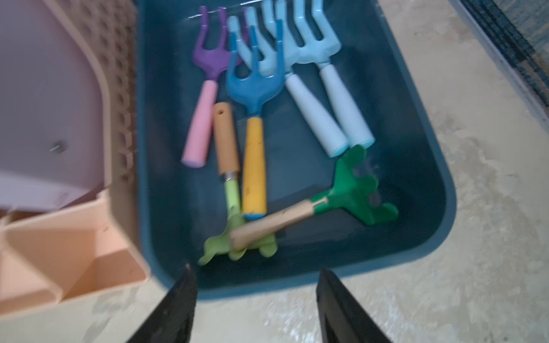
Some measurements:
The point at column 22, row 84 is how far from the camera in inches?
Answer:
About 5.0 inches.
Depth order question: does the point at column 368, row 200 come after the point at column 289, row 282 going away from the camera? True or false?
Answer:
True.
Is the point at column 398, row 277 further back in the scene than the point at column 466, row 46? True or false?
Answer:
False.
Along the viewing direction, how far away is the point at column 275, row 329 in inches?
Answer:
About 8.6 inches.
Give an estimate of the distance between the point at column 466, row 46 and the point at column 368, row 200. Measure in inches.
Answer:
About 9.2 inches.
Checking: how far is the point at column 274, row 96 from my camera right now in inches?
Answer:
About 10.1 inches.
How far is the point at column 275, row 329 to the point at column 398, row 277 in inches?
Answer:
About 5.2 inches.
